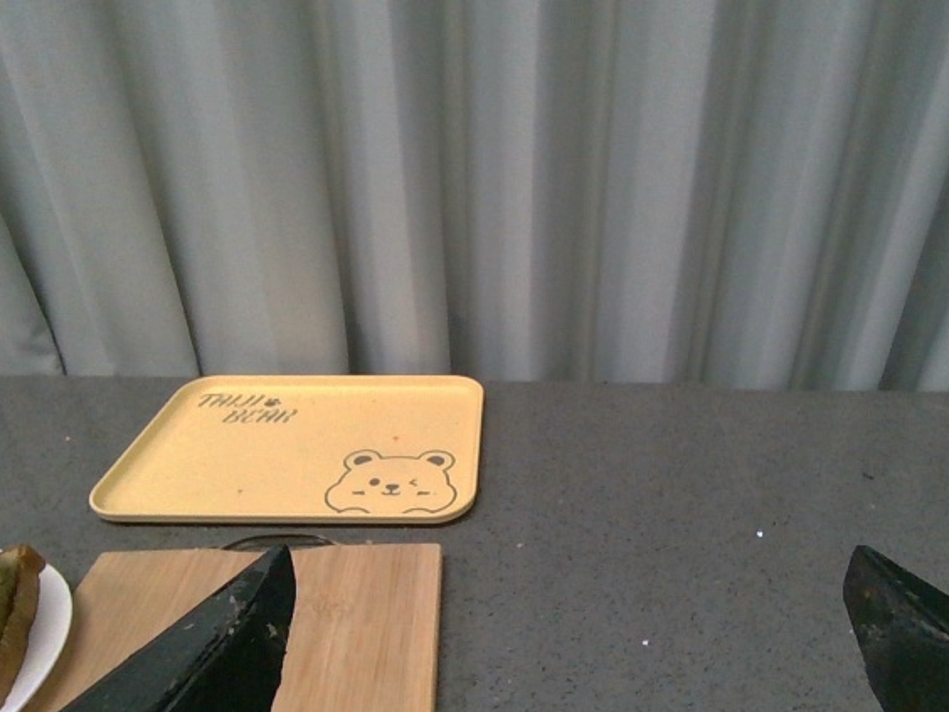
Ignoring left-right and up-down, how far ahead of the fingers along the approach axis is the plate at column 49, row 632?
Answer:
0.198 m or so.
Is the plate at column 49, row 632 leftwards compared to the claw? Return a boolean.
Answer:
True
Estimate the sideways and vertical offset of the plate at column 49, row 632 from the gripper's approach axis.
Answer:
Move the gripper 0.275 m to the left and 0.239 m down.
